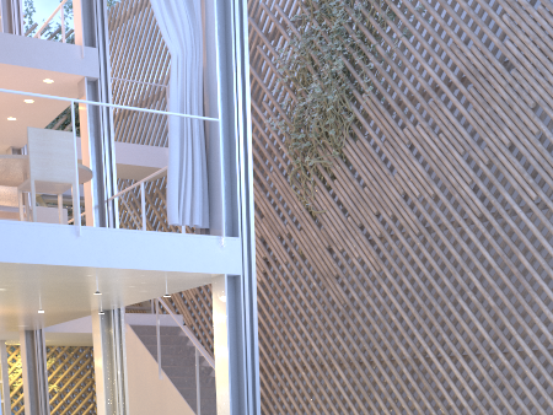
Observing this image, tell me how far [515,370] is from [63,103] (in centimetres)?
343

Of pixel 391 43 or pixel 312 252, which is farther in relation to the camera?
pixel 312 252

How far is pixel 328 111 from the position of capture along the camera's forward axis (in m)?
7.23

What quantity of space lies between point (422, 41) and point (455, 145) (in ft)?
2.28

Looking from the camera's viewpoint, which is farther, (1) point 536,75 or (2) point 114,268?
(1) point 536,75

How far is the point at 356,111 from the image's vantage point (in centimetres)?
709

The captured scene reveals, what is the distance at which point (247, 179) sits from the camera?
16.3 feet

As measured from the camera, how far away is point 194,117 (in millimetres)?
4866

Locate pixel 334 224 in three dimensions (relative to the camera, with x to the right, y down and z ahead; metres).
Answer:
(0.39, 0.12, 7.17)

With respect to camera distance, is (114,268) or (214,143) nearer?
(114,268)

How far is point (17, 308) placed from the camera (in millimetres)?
6376

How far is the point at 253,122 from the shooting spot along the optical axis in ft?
26.6

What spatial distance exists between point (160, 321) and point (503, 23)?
395 centimetres

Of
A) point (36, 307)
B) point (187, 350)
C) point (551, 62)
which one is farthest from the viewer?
point (187, 350)

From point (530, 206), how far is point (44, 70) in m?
2.91

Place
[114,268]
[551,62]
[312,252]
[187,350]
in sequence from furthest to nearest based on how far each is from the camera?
[187,350] > [312,252] > [551,62] > [114,268]

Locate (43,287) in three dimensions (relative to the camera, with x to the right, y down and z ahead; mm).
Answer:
(-1157, 405, 5309)

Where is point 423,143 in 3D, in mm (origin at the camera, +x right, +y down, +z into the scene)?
(880, -355, 6505)

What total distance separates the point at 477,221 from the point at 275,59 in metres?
2.53

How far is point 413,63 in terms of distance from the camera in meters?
6.75

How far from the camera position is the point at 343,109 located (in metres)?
7.17

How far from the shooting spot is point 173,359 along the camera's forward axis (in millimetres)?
8243

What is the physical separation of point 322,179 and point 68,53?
179 cm
